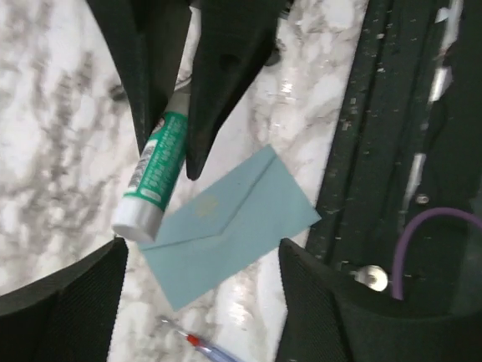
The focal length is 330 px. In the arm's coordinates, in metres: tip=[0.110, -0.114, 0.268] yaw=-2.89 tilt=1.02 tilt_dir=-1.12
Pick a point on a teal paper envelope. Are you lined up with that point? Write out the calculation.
Teal paper envelope: pixel (237, 221)
Where the gripper would land if lowered vertically: (278, 244)
Error right in the image ≈ -0.049 m
Error up in the image ≈ 0.029 m
Image right, in the arm's axes = (cos(yaw), sin(yaw)) = (cos(-2.89), sin(-2.89)) = (-0.969, -0.249)
Image up, in the arm's axes = (-sin(yaw), cos(yaw)) = (0.249, -0.969)
Move = error right * image right + error up * image up = -0.049 * (-0.969, -0.249) + 0.029 * (0.249, -0.969) = (0.055, -0.016) m
Target = tip + move = (0.110, -0.114) + (0.055, -0.016) = (0.165, -0.130) m
Distance to move = sqrt(0.055^2 + (-0.016)^2) = 0.057 m
Lined up (within 0.02 m)? 0.057 >= 0.02, so no
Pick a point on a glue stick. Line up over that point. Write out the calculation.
Glue stick: pixel (137, 217)
Where the gripper would land if lowered vertically: (278, 244)
Error right in the image ≈ -0.017 m
Error up in the image ≈ 0.012 m
Image right, in the arm's axes = (cos(yaw), sin(yaw)) = (cos(-2.89), sin(-2.89)) = (-0.969, -0.249)
Image up, in the arm's axes = (-sin(yaw), cos(yaw)) = (0.249, -0.969)
Move = error right * image right + error up * image up = -0.017 * (-0.969, -0.249) + 0.012 * (0.249, -0.969) = (0.019, -0.007) m
Target = tip + move = (0.110, -0.114) + (0.019, -0.007) = (0.129, -0.121) m
Distance to move = sqrt(0.019^2 + (-0.007)^2) = 0.02025 m
Lined up before moving (within 0.02 m)? 0.02025 >= 0.02, so no
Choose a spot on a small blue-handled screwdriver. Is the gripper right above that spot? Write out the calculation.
Small blue-handled screwdriver: pixel (220, 357)
Where the gripper would land if lowered vertically: (278, 244)
Error right in the image ≈ -0.072 m
Error up in the image ≈ -0.135 m
Image right, in the arm's axes = (cos(yaw), sin(yaw)) = (cos(-2.89), sin(-2.89)) = (-0.969, -0.249)
Image up, in the arm's axes = (-sin(yaw), cos(yaw)) = (0.249, -0.969)
Move = error right * image right + error up * image up = -0.072 * (-0.969, -0.249) + (-0.135) * (0.249, -0.969) = (0.036, 0.149) m
Target = tip + move = (0.110, -0.114) + (0.036, 0.149) = (0.146, 0.035) m
Distance to move = sqrt(0.036^2 + 0.149^2) = 0.153 m
Lined up (within 0.02 m)? 0.153 >= 0.02, so no
